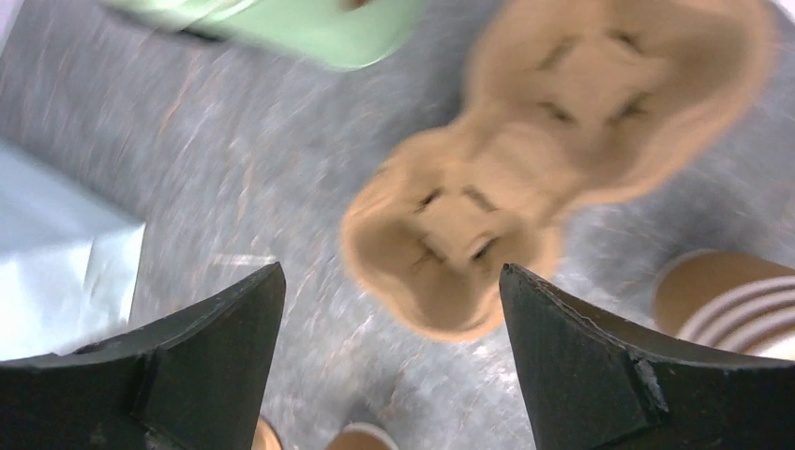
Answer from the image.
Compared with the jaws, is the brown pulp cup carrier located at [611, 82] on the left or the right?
right

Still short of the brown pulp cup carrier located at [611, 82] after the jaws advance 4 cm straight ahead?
yes

